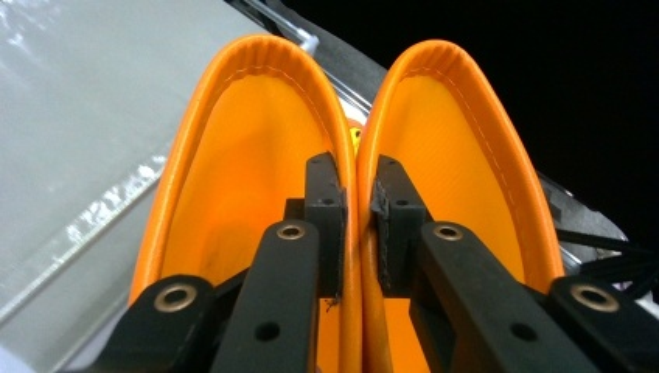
Operator: Distance of point [624, 274] relative to point [42, 142]?
A) 186 cm
B) 103 cm
Robot: A)
Operator: Point [642, 216] and point [42, 142]: which of them is farther from the lens?
A) point [642, 216]
B) point [42, 142]
Robot: A)
Operator: I'd like to know the distance between point [620, 215] and point [122, 216].
A) 184 cm
B) 79 cm
C) 52 cm
D) 121 cm
Robot: A)
Operator: Could you estimate how far point [52, 135] is from the camera?
A) 47 cm
B) 26 cm
Robot: A)
Operator: Would you say point [11, 179] is behind point [624, 274], depth-wise, from the camera's view?
A) Yes
B) No
Robot: B)
Operator: Please tell me the depth of point [122, 216] as seen from the camera.
A) 68 cm
B) 45 cm
C) 30 cm
Robot: B)
Operator: From the camera, how far is point [620, 215]?
A) 211 cm
B) 100 cm
C) 305 cm
D) 145 cm
Robot: D)
